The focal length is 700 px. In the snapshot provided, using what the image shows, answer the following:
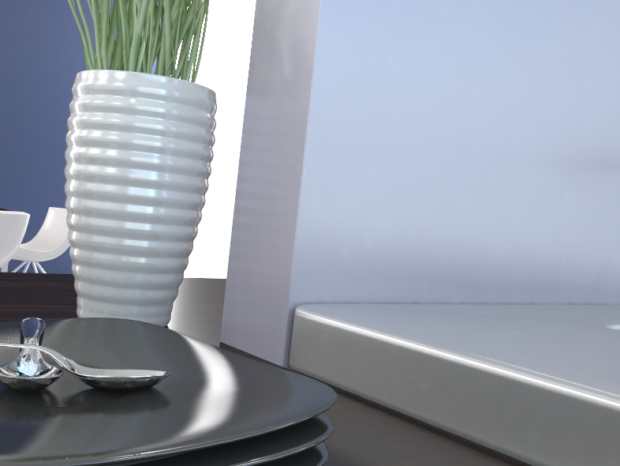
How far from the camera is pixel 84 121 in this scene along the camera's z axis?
25.6 inches

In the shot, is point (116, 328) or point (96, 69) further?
point (96, 69)

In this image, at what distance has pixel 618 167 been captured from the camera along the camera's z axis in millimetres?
926

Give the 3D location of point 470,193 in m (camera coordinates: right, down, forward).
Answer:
(0.17, -0.04, 0.74)

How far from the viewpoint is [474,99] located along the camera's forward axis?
73cm

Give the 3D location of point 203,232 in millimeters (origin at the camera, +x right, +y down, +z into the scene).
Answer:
(-1097, -4, 7187)

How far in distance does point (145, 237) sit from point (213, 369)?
0.31 m

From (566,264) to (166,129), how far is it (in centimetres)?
52

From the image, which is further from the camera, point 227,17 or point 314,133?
point 227,17

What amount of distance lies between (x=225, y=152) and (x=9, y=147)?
206 cm

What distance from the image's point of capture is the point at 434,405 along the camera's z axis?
18.6 inches

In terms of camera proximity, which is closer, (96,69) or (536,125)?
(96,69)

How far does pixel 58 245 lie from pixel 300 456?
17.3ft

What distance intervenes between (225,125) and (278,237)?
6535mm

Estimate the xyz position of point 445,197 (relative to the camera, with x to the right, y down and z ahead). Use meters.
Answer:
(0.14, -0.04, 0.72)

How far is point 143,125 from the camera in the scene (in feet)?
2.10

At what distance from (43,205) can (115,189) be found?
21.5 ft

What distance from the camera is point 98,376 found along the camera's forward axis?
329mm

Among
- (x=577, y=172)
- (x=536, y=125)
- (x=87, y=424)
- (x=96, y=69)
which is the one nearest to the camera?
(x=87, y=424)

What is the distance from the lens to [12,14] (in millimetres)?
6378

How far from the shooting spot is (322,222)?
0.61 meters

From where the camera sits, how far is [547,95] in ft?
2.66

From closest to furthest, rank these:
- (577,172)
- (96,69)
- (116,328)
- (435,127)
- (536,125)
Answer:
(116,328) → (96,69) → (435,127) → (536,125) → (577,172)
